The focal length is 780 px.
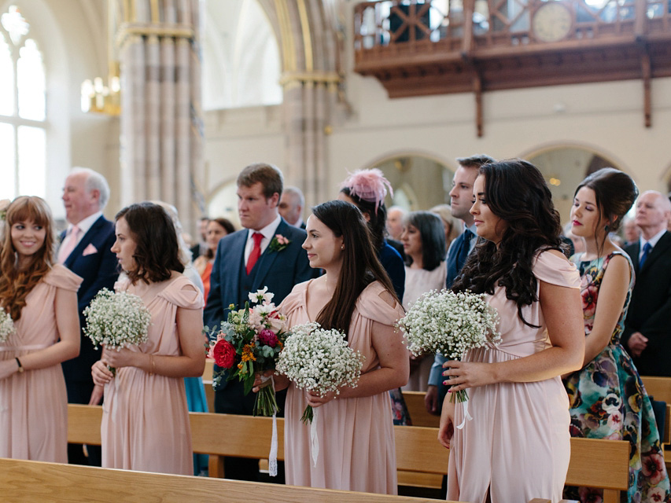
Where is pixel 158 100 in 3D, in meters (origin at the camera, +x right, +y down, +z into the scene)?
(-2.64, -2.25, 11.55)

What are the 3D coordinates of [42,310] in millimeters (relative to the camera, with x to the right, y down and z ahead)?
(-1332, 266, 3507)

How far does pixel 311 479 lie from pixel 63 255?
7.71ft

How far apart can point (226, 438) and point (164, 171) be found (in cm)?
839

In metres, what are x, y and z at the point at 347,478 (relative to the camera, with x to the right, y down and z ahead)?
(0.04, 0.81, 2.78)

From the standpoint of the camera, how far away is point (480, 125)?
14.6m

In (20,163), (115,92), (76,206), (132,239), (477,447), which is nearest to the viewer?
(477,447)

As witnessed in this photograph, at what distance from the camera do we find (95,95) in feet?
47.6

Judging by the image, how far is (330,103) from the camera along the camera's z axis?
15.9 meters

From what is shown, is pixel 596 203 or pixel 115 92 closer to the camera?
pixel 596 203

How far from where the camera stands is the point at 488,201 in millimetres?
2531

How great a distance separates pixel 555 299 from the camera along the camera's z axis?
2.45 m

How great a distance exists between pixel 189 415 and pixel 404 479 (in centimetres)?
134

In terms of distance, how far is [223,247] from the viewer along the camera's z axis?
4072mm

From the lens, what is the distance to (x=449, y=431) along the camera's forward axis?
2770mm

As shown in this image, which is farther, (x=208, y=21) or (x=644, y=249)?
(x=208, y=21)

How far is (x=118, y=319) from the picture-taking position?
303 centimetres

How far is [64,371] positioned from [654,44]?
11.8 metres

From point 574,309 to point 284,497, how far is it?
1.09 m

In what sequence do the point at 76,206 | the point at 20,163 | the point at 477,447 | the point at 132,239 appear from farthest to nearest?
1. the point at 20,163
2. the point at 76,206
3. the point at 132,239
4. the point at 477,447

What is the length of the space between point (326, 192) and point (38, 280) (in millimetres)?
12487

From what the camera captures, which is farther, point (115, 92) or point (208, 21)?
point (208, 21)

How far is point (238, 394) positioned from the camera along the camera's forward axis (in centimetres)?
394
